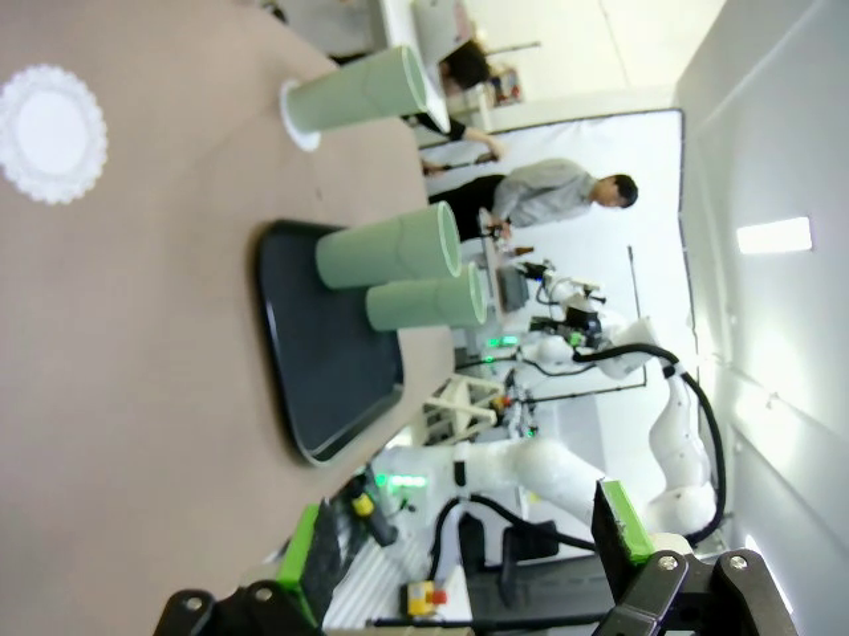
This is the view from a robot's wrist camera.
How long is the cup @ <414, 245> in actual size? around 0.174 m
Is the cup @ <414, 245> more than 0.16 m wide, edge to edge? no
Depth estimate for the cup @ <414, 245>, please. around 0.521 m
